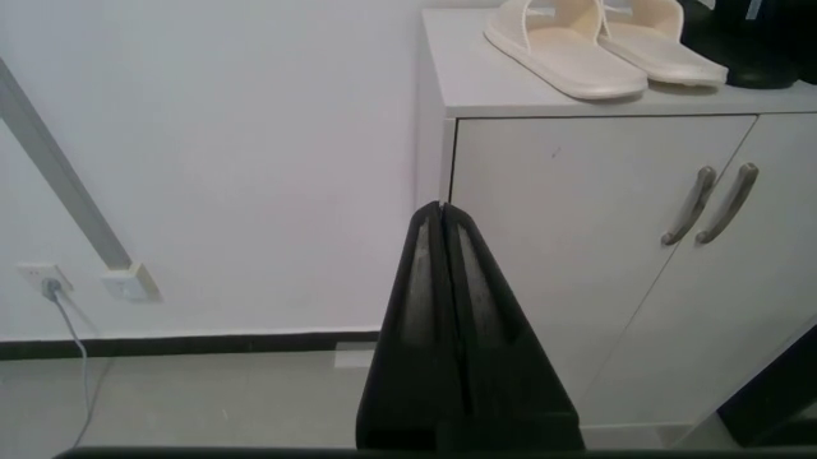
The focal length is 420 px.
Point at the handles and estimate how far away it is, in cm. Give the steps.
Position in the image: (689, 203)
Opposite edges: (669, 245), (712, 168)
Apparent size = √((712 - 669)² + (245 - 168)²) = 88 px
Real size ≈ 9.5 cm
Depth = focal length · real size / apparent size = 420 · 9.5 / 88 = 45.3 cm
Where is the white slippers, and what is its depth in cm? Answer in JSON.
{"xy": [600, 45], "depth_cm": 41.8}
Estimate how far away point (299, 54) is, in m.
0.61
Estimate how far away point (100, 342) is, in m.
1.00
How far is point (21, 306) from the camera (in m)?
0.92
